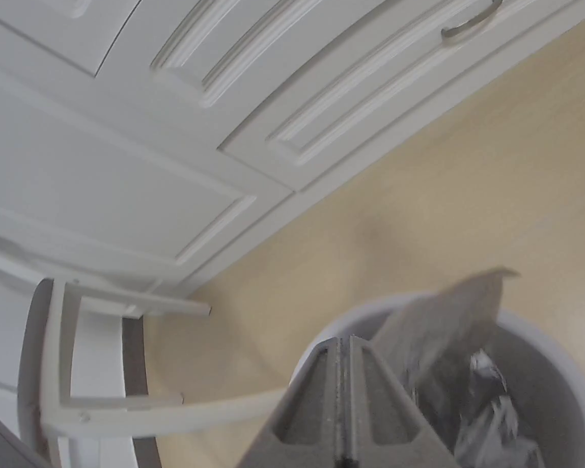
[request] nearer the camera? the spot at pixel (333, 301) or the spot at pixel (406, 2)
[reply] the spot at pixel (406, 2)
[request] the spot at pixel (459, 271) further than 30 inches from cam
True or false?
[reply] false
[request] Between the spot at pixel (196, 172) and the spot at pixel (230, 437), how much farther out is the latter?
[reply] 6.7 inches
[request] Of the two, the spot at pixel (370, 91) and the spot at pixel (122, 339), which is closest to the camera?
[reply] the spot at pixel (370, 91)
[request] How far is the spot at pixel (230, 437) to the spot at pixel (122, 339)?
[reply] 27.1 inches
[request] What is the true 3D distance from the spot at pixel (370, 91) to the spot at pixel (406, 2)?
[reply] 5.2 inches
